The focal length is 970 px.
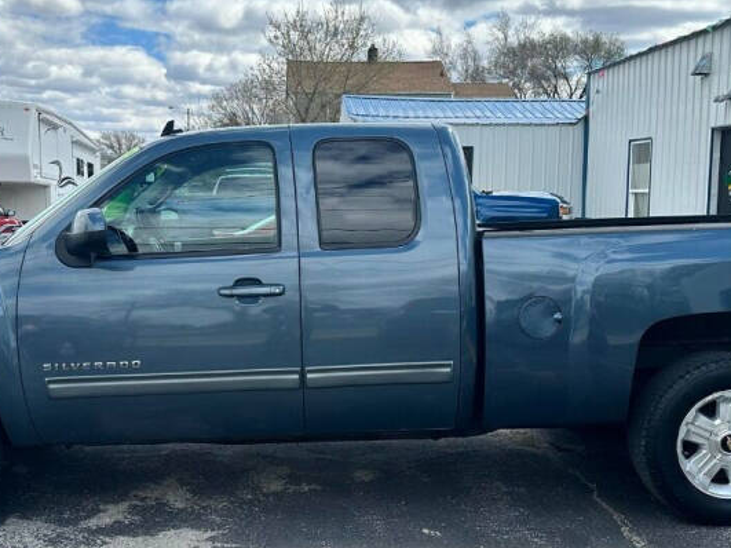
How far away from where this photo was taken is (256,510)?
15.7 feet

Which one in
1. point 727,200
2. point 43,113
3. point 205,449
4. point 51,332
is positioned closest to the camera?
point 51,332

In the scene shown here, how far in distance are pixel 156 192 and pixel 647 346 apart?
2.45 m

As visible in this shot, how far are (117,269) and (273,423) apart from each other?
98 cm

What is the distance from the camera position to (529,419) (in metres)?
4.52

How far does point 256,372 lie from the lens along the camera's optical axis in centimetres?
429

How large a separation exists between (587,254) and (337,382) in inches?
49.5

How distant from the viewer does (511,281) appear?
4.36 m

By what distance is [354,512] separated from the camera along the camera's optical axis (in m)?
4.75

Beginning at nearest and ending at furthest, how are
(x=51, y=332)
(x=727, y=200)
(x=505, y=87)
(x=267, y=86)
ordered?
(x=51, y=332)
(x=727, y=200)
(x=267, y=86)
(x=505, y=87)

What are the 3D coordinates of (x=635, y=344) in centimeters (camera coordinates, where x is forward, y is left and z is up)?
(443, -122, -32)

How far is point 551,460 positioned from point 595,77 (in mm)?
11790

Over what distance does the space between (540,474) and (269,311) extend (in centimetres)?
206

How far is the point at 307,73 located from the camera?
128 ft

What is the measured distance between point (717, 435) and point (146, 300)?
8.80ft

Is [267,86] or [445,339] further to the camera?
[267,86]

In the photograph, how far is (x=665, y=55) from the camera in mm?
13387

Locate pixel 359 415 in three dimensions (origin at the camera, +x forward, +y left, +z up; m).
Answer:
(4.41, 0.03, -0.65)

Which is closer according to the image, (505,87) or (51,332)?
(51,332)

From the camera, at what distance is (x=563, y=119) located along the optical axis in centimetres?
2044

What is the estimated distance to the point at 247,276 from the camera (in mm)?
4282

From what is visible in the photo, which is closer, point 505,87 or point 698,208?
point 698,208

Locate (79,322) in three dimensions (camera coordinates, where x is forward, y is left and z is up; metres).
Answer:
(4.20, 1.26, -0.22)
